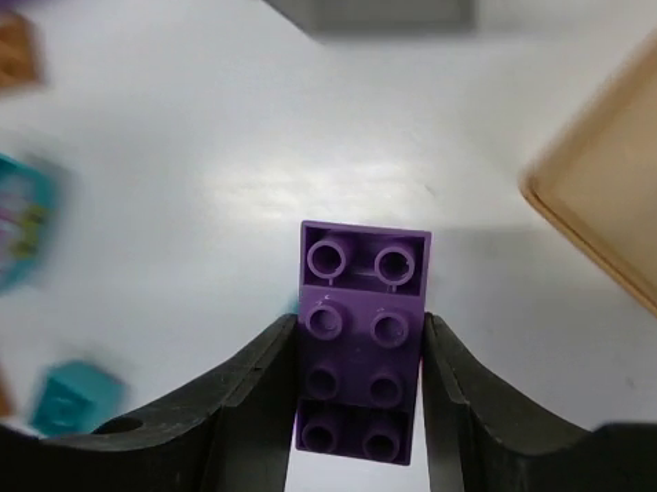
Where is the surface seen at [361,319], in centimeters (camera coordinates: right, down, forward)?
(0.8, 1.8, 13.1)

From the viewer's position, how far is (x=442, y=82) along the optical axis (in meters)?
0.22

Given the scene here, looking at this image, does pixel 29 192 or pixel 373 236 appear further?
pixel 29 192

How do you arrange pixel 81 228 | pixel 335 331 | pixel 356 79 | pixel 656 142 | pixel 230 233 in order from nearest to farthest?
pixel 335 331
pixel 656 142
pixel 356 79
pixel 230 233
pixel 81 228

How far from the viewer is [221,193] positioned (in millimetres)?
254

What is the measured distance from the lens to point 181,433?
69mm

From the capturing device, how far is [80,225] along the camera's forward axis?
277mm

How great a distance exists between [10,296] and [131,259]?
75 mm

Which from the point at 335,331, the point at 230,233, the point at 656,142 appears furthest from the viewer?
the point at 230,233

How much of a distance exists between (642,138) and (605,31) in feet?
0.15

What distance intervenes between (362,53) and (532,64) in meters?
0.07

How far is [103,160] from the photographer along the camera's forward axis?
27.1 centimetres

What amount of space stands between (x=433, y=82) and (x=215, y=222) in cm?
11.6

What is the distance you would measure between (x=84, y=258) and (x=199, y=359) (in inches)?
3.02

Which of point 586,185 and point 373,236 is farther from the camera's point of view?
point 586,185

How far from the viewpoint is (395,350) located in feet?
0.43

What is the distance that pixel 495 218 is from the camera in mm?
219

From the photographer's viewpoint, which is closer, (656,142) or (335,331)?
(335,331)

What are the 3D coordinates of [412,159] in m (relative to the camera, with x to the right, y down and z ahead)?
(0.036, -0.037, 0.227)

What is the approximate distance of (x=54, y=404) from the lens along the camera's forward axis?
0.26 m

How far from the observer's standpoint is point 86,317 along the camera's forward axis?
280 mm

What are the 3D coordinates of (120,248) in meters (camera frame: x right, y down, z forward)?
(-0.100, 0.002, 0.271)
